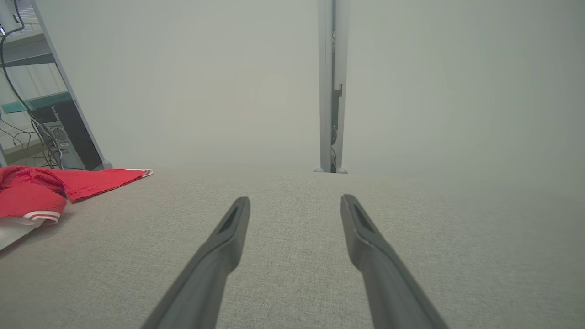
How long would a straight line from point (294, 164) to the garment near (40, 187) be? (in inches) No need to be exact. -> 24 in
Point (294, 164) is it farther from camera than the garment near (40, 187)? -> yes
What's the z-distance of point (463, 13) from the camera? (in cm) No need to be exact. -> 49 cm
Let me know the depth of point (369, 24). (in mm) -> 543 mm
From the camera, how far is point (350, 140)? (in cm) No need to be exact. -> 70 cm
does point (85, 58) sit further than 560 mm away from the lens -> yes
